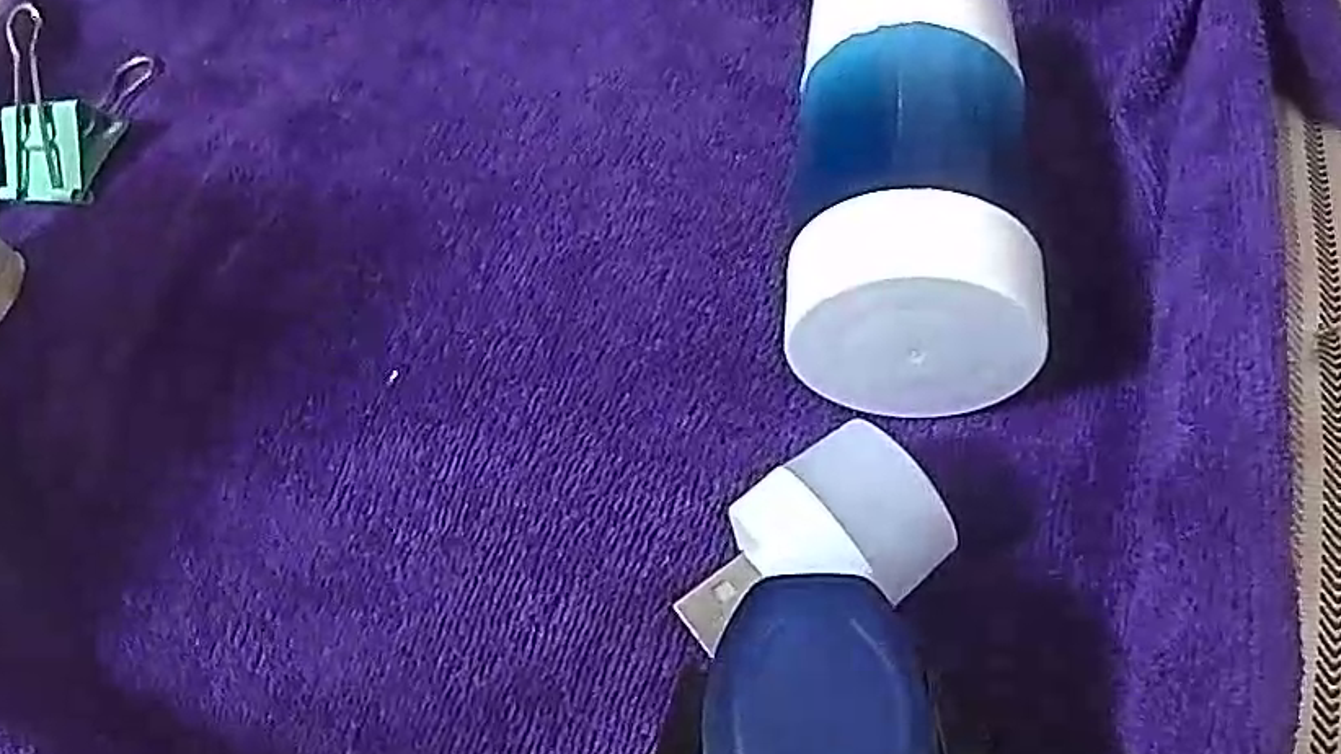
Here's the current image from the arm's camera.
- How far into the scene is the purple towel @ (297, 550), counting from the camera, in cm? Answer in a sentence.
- The purple towel @ (297, 550) sits about 14.8 centimetres away.
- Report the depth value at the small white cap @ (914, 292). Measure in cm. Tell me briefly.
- Depth: 12.3 centimetres.
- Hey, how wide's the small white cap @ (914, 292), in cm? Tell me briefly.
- Just about 3.3 centimetres.
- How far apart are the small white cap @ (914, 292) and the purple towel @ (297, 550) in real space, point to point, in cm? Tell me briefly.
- Roughly 10.7 centimetres.
